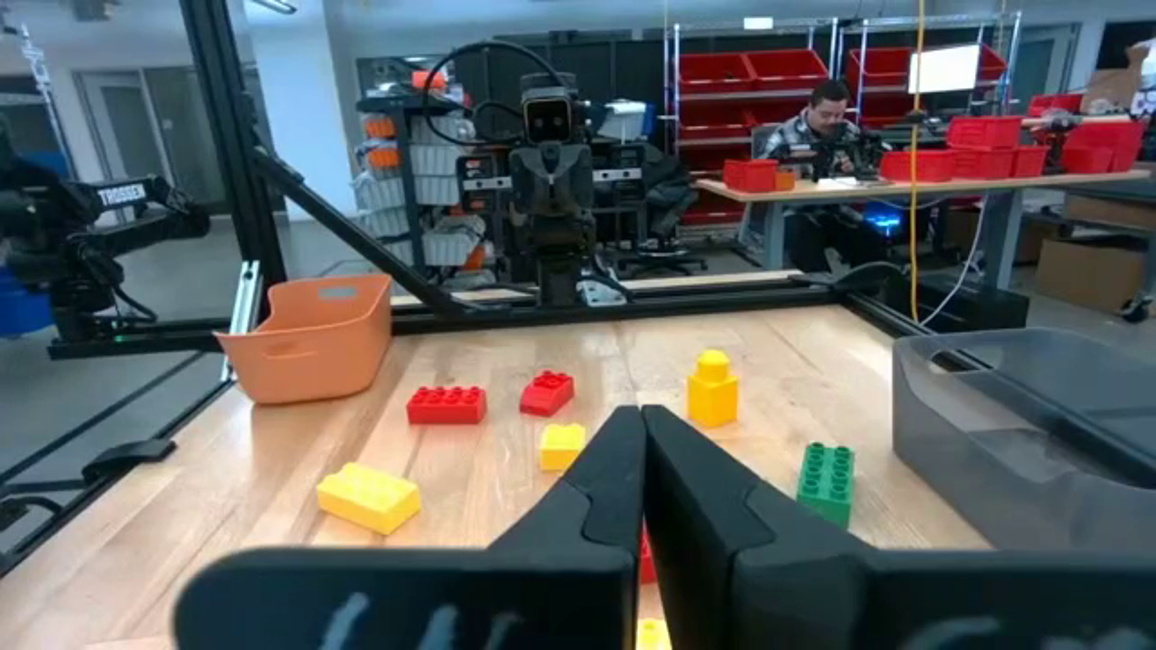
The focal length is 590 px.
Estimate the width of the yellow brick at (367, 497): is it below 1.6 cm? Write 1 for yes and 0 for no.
0

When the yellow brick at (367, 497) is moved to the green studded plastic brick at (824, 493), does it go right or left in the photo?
right

